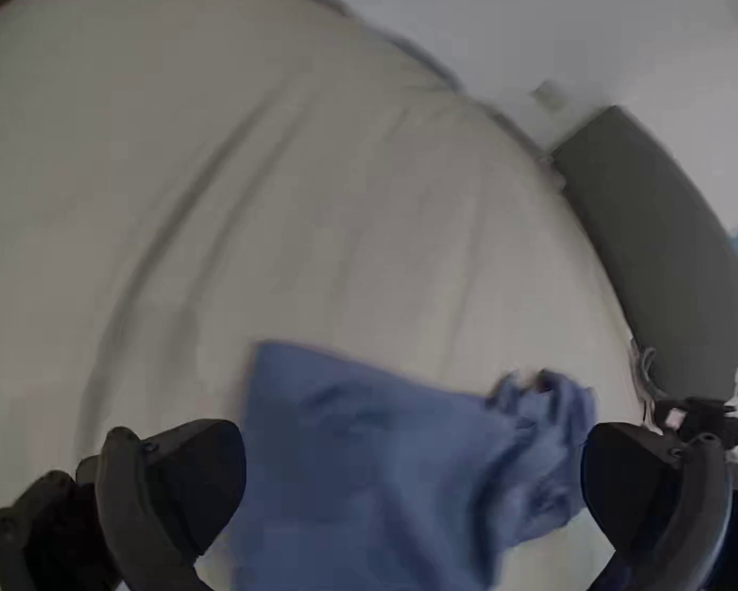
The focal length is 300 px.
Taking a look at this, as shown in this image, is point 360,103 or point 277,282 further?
point 360,103

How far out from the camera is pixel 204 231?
0.185 metres

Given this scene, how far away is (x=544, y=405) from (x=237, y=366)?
283mm

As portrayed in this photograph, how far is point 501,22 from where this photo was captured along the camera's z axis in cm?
71.5

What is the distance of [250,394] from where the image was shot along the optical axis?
157 millimetres

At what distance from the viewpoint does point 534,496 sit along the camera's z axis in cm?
20.7

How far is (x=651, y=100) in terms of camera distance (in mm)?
794

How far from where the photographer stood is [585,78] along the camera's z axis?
83.2 cm

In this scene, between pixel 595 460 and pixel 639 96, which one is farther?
pixel 639 96

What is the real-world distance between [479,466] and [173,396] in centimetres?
21.6

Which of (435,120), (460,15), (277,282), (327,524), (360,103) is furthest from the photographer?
(460,15)

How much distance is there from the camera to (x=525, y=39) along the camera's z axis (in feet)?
2.467

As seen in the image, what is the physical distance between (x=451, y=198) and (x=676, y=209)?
0.997m

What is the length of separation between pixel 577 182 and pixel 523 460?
4.320 ft

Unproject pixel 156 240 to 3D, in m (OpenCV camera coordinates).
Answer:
(-0.137, -0.032, 0.163)

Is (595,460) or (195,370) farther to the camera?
(195,370)

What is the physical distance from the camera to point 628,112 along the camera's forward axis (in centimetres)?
84.4

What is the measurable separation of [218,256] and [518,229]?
0.460 m

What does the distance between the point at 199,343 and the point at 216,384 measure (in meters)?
0.025

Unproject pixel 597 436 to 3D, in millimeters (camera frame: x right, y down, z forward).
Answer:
(64, 43, 65)

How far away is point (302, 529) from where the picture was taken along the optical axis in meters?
0.131

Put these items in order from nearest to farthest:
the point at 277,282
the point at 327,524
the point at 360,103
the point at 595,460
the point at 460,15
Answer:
the point at 595,460, the point at 327,524, the point at 277,282, the point at 360,103, the point at 460,15

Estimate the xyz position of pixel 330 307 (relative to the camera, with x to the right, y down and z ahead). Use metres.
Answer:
(-0.027, 0.008, 0.213)
